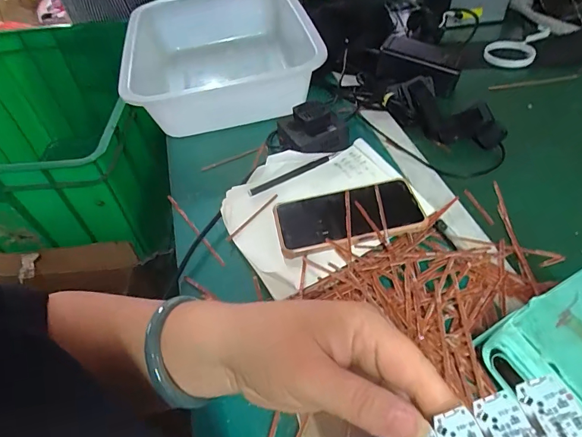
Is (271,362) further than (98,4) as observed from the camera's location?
No

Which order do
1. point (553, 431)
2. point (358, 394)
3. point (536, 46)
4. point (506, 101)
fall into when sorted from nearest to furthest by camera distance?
point (553, 431), point (358, 394), point (506, 101), point (536, 46)

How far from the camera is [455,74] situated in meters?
0.615

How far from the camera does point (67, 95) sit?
1.225 metres

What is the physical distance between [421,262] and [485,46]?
517mm

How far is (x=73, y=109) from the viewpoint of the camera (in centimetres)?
126.4

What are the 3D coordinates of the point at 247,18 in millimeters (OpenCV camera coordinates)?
(-97, -450, 888)

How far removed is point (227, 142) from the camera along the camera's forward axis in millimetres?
642

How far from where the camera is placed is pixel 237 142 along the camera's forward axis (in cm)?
64.3

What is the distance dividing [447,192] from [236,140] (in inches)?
13.13

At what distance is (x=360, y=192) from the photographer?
476mm

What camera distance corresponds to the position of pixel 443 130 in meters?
0.555

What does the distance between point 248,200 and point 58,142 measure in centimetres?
113.6

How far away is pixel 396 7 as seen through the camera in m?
0.906

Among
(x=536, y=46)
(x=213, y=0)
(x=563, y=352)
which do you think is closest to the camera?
(x=563, y=352)

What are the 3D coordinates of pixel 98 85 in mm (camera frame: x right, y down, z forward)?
(-585, -402, 1197)

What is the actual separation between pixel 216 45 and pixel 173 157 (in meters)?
0.312

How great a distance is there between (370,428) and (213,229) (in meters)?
0.341

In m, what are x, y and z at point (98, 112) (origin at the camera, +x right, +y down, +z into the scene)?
(-0.612, -0.337, 1.258)

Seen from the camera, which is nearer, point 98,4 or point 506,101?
point 506,101

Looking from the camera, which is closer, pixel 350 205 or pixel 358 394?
pixel 358 394

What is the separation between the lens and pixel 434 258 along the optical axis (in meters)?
0.409

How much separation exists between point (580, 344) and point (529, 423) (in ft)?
0.626
